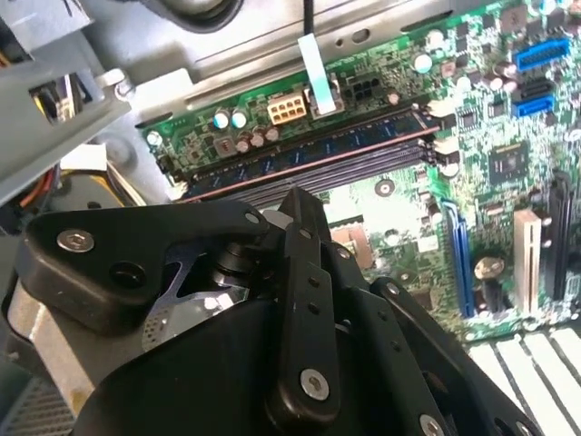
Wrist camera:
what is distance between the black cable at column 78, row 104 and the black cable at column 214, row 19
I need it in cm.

Around 8.5 cm.

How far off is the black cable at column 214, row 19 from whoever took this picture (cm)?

Roughly 18.0 cm.

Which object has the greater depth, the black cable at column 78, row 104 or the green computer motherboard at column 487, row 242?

My answer is the green computer motherboard.

